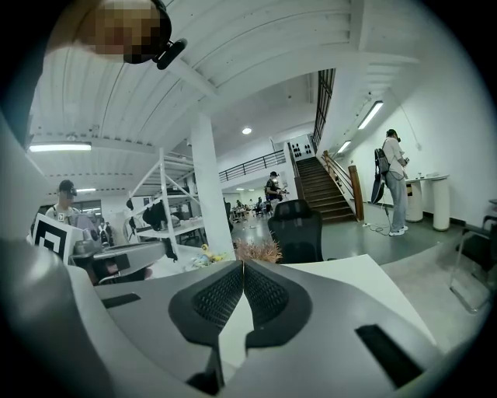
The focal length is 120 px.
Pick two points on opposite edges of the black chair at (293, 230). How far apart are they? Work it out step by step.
Actual span ≈ 47.2 cm
Endpoints: (270, 231), (321, 230)
Span in the image = √((321 − 270)² + (231 − 230)²) = 51 px
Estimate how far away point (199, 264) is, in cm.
101.7
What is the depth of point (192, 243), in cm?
323.4
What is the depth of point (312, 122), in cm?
505.0
